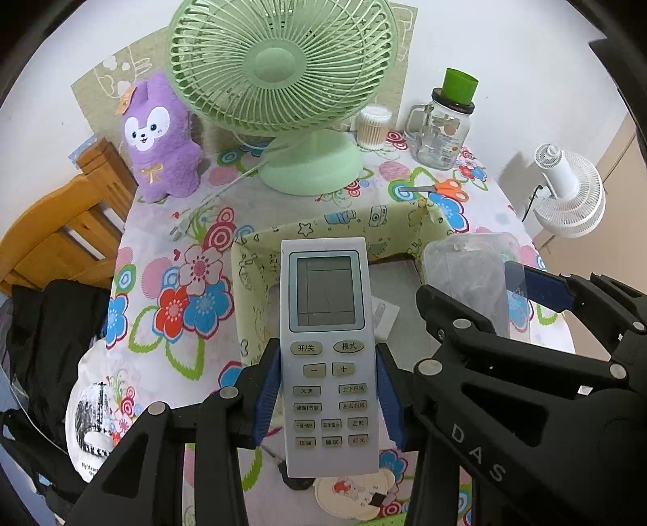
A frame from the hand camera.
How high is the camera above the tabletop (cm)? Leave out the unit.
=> 26.5
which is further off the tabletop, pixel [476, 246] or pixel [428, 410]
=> pixel [428, 410]
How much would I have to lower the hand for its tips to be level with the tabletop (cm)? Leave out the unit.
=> 13.2
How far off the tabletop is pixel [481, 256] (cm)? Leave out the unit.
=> 16.1
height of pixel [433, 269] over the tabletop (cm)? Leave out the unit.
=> 15.2
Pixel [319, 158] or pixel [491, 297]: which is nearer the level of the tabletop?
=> pixel [319, 158]
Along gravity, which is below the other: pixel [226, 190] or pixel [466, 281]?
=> pixel [226, 190]
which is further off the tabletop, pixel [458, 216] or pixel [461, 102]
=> pixel [461, 102]
